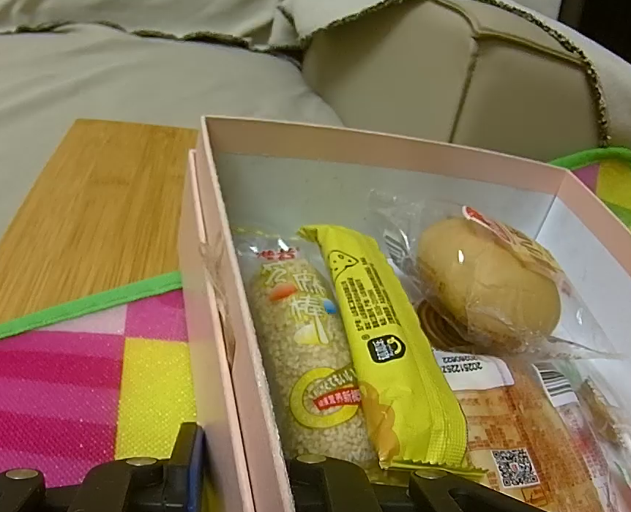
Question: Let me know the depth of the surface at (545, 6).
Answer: Approximately 73.0 cm.

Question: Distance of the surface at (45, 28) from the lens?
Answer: Approximately 79.6 cm.

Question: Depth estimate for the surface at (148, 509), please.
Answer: Approximately 8.4 cm.

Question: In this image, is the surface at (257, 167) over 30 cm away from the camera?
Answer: No.

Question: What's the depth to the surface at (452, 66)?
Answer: Approximately 41.6 cm.

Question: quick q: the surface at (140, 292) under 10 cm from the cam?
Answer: No.

